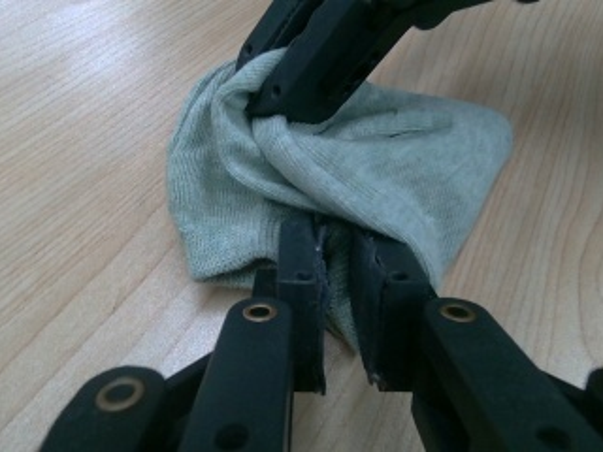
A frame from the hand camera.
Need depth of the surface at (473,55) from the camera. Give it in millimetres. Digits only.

182

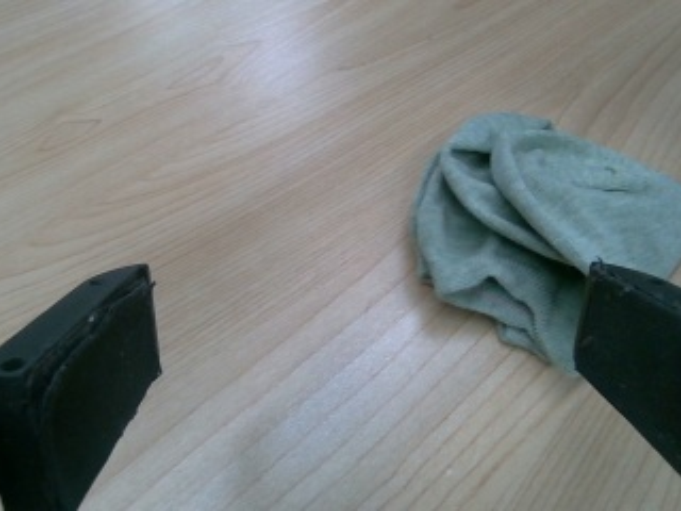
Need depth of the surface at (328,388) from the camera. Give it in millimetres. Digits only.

156

